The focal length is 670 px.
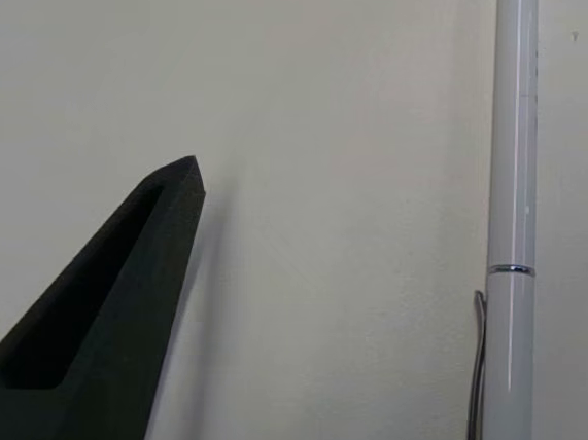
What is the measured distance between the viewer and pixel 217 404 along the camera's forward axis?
0.13 metres

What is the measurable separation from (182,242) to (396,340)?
4.6 cm

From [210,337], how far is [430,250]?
0.157ft

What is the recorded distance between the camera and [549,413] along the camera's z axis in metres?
0.12

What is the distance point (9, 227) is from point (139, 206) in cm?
5.7

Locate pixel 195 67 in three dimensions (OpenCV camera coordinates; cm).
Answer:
(-2.2, -3.6, 16.0)

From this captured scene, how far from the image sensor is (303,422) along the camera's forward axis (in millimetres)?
129

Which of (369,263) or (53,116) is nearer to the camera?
(369,263)

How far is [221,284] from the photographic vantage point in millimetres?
142

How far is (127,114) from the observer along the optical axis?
0.16m

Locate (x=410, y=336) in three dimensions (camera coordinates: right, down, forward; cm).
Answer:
(2.3, 2.3, 13.1)

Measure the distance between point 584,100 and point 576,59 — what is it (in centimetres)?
1.1

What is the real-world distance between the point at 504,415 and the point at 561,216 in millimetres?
43

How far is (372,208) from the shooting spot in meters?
0.14

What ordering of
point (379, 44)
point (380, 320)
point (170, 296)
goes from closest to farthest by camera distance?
point (170, 296) → point (380, 320) → point (379, 44)

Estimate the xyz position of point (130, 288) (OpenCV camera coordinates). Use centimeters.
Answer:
(-2.1, 0.9, 9.2)

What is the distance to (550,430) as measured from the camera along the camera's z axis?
12.0 cm

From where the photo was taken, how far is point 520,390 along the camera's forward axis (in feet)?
0.40

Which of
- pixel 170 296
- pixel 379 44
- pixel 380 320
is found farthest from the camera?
pixel 379 44

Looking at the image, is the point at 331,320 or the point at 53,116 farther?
the point at 53,116

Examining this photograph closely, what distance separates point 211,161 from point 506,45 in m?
0.07

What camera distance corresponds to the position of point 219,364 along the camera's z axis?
0.14 meters

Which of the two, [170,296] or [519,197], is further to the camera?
[519,197]
